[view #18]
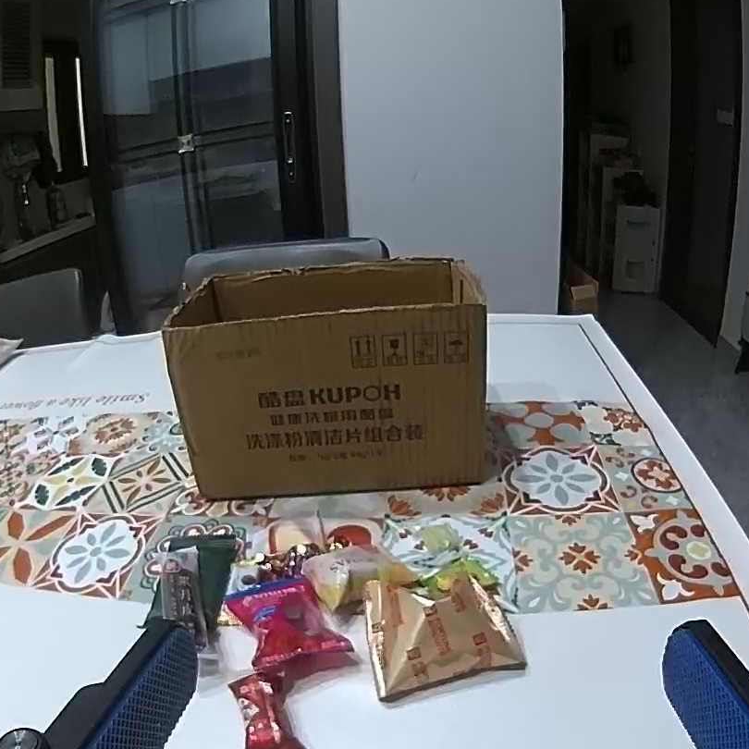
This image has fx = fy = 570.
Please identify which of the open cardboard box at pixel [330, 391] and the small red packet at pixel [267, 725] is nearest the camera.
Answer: the small red packet
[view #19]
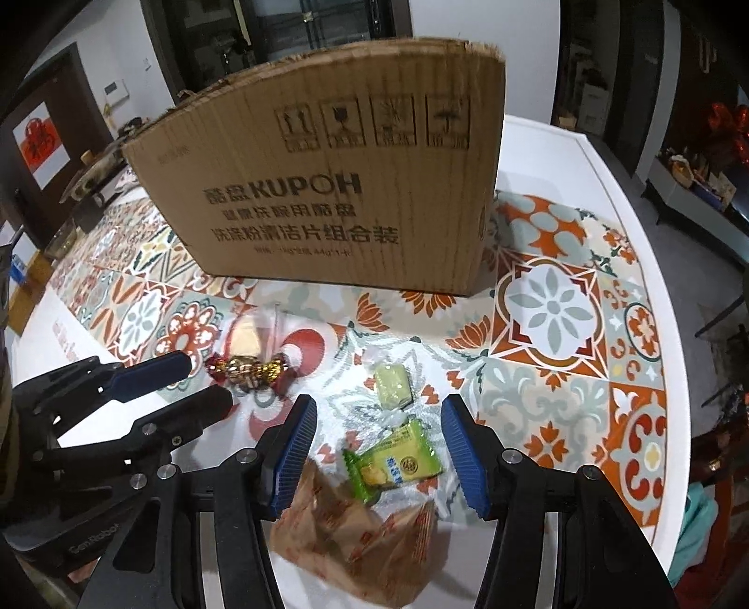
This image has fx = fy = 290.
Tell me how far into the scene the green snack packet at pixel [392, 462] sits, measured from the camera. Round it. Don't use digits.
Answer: five inches
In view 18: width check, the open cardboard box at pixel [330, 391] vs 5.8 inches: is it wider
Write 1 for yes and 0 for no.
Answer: 1
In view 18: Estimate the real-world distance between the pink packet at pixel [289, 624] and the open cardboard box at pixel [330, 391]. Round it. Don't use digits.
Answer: seven inches
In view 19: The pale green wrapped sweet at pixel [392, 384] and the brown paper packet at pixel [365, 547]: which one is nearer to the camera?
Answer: the brown paper packet
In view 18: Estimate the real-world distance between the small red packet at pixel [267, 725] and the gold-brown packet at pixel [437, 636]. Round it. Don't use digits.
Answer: four inches
